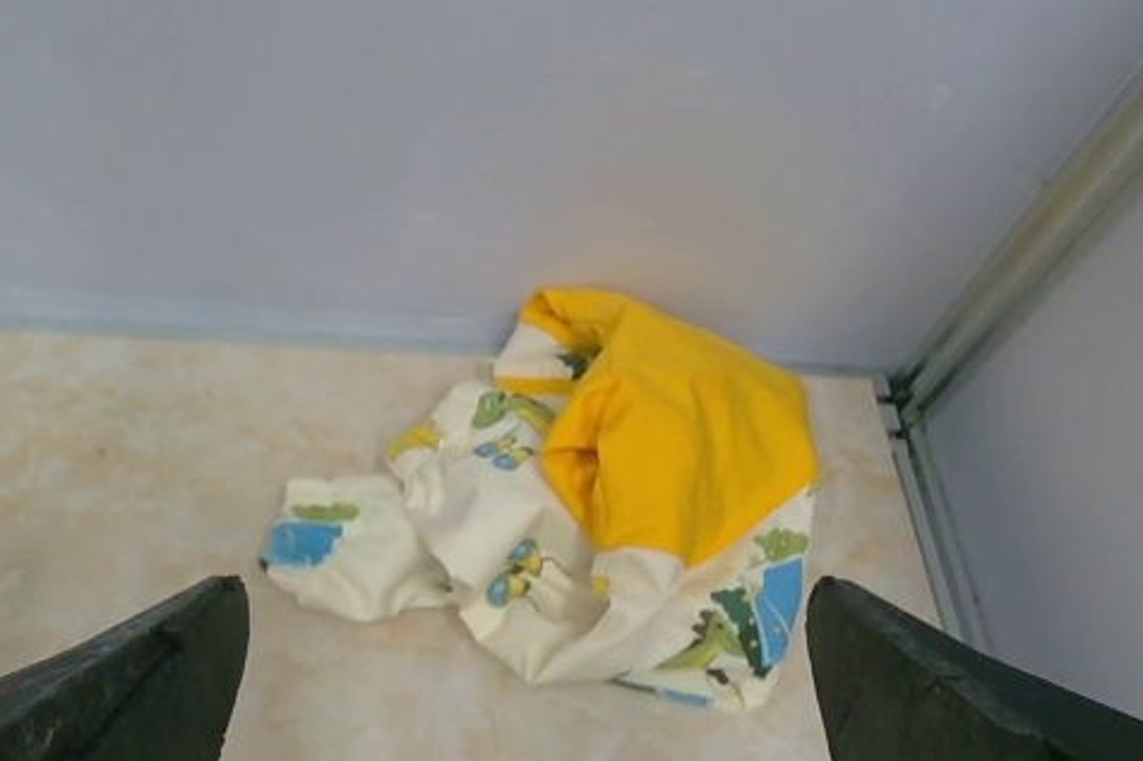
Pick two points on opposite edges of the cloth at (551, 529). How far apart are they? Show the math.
Actual size ~ 21.3 cm
Edge pixels: (507, 662), (629, 298)
Size in pixels = sqrt((629 - 507)**2 + (662 - 298)**2) = 384 px
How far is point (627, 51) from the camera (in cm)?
46.2
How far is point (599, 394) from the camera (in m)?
0.48
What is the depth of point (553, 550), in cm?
49.9
